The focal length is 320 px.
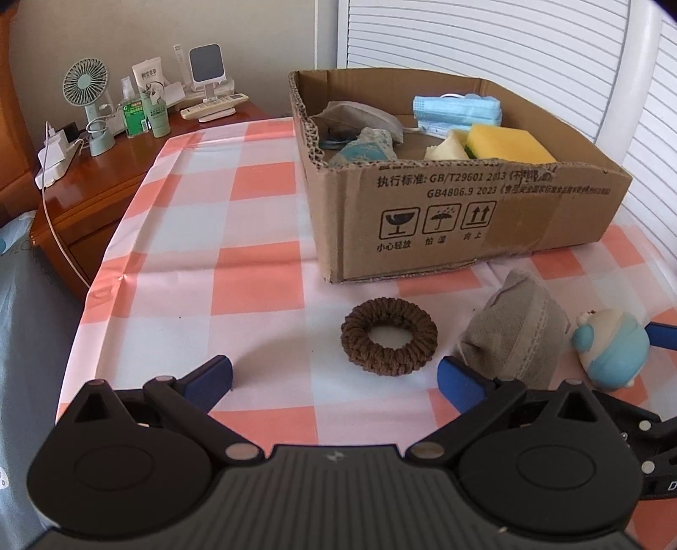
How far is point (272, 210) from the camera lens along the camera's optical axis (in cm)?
23.3

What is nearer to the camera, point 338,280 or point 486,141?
point 338,280

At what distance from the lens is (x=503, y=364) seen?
5.07 inches

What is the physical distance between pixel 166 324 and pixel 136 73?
49.7cm

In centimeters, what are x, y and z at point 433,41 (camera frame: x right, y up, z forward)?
(20.2, 50.6, 49.4)

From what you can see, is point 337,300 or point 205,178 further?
point 205,178

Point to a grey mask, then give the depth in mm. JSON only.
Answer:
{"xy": [514, 334], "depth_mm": 134}

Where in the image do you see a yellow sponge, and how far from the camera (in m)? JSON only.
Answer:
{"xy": [506, 143], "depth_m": 0.215}

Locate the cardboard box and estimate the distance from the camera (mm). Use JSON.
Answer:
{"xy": [465, 211], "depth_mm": 156}

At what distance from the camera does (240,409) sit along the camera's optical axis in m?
0.138

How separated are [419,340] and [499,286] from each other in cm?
8.0

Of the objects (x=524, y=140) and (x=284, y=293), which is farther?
(x=524, y=140)

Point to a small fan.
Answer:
[86,106]

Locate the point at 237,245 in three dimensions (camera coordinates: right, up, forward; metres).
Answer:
(-0.067, 0.026, 0.207)

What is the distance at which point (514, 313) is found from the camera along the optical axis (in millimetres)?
141

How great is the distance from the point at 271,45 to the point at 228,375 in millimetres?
895

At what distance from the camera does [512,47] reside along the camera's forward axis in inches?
14.30

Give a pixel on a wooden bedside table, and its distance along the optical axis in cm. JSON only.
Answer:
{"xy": [105, 165], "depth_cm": 42.4}

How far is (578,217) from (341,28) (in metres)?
0.864

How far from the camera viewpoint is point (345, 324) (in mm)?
156

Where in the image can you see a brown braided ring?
[388,335]

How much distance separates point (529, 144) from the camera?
0.218m

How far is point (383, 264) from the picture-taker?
17.6 cm
